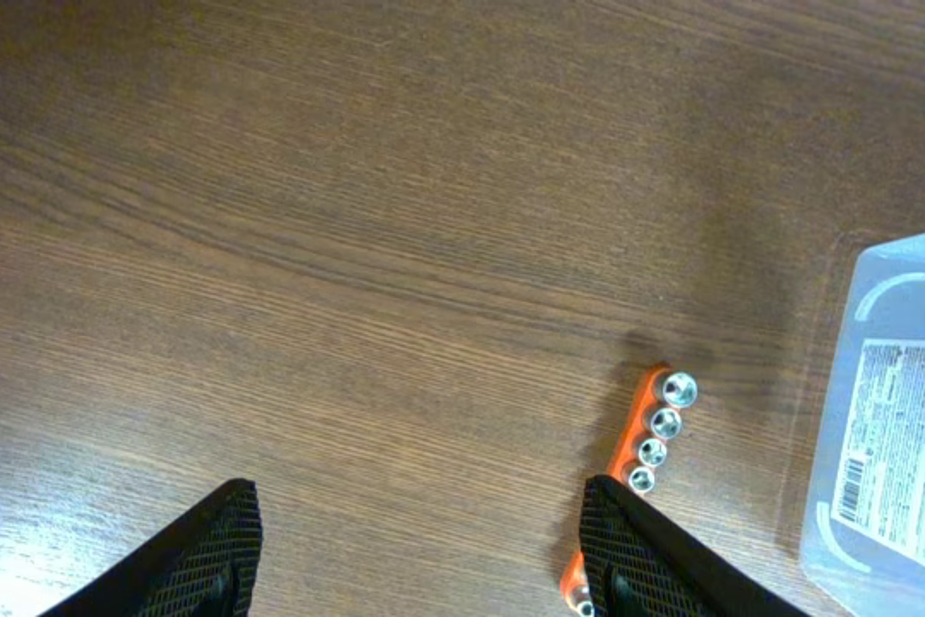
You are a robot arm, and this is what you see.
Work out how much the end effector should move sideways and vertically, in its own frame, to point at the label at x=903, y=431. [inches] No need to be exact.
You'd move 7 in right and 2 in down.
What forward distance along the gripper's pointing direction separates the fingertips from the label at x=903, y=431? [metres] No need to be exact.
Around 0.09 m to go.
